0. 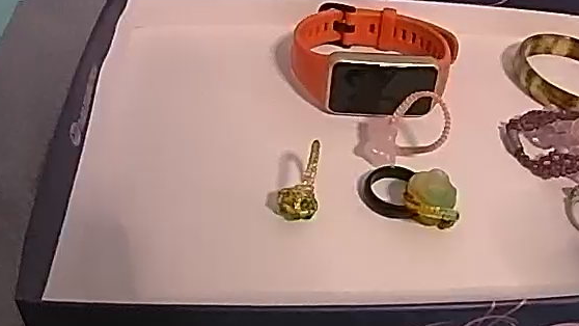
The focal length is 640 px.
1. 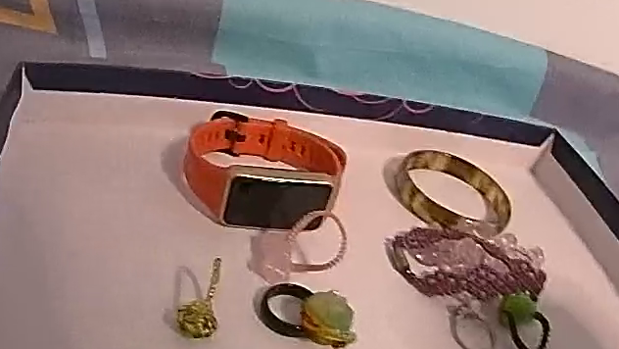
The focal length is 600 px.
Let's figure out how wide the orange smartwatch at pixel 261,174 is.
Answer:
About 2.5 inches
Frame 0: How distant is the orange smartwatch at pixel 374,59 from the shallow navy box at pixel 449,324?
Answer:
About 4.5 inches
